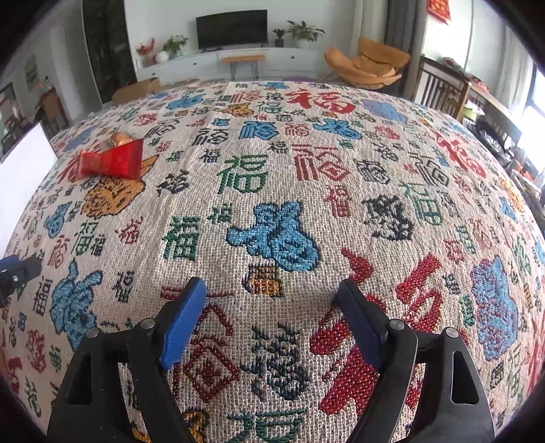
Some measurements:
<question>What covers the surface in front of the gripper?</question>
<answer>A patterned cream tablecloth</answer>
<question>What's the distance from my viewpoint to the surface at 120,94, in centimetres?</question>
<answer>171.1 cm</answer>
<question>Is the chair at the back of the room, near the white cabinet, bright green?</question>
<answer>No, that chair is tan or orange-brown.</answer>
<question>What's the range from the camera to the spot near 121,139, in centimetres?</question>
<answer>20.6 cm</answer>
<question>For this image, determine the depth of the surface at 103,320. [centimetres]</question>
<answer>9.5 cm</answer>
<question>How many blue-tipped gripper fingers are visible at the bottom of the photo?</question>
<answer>Two</answer>
